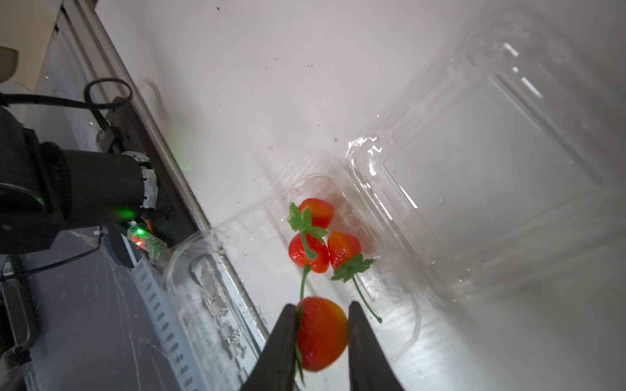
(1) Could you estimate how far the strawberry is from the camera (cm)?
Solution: Maybe 8.1cm.
